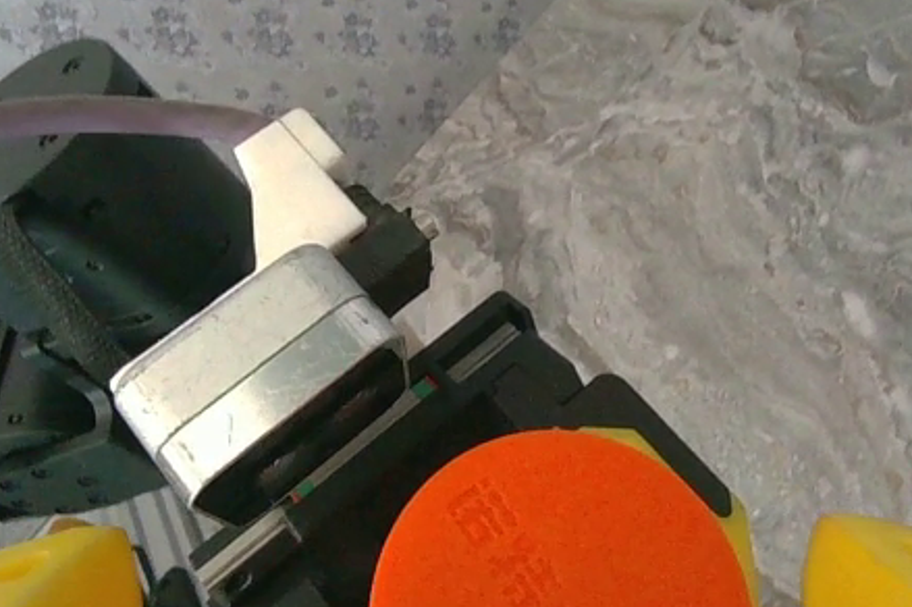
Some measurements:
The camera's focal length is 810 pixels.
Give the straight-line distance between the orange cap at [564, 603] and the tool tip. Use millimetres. 18
